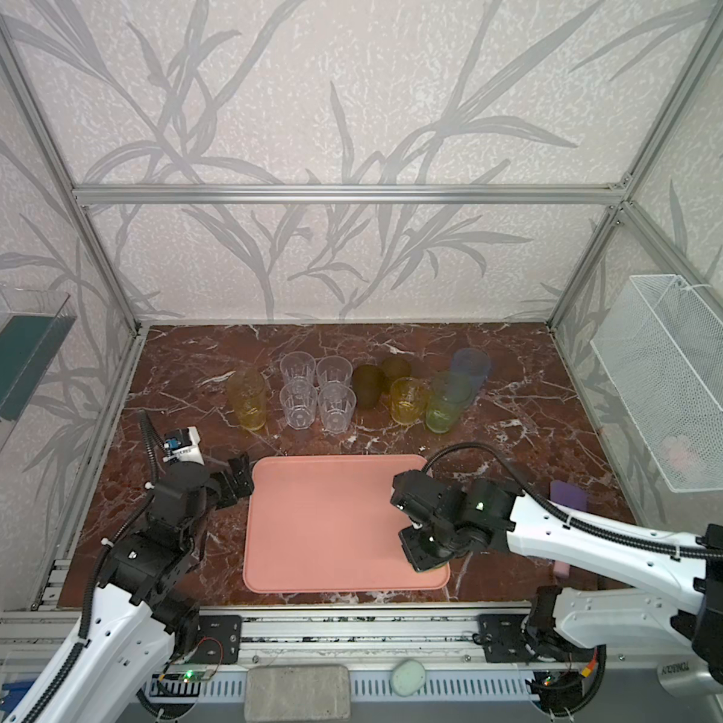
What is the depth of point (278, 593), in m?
0.798
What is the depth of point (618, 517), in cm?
89.4
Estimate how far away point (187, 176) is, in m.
0.955
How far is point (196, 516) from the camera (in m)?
0.597
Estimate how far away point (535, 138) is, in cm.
90.5
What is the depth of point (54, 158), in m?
0.884
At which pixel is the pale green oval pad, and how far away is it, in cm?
(408, 675), 70.0 cm
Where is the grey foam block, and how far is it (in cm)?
(274, 692), 67.8 cm
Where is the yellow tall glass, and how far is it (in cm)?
(244, 386), 108.6 cm
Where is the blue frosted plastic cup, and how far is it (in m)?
(467, 366), 1.004 m
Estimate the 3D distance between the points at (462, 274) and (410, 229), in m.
0.212
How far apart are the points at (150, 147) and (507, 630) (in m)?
1.128
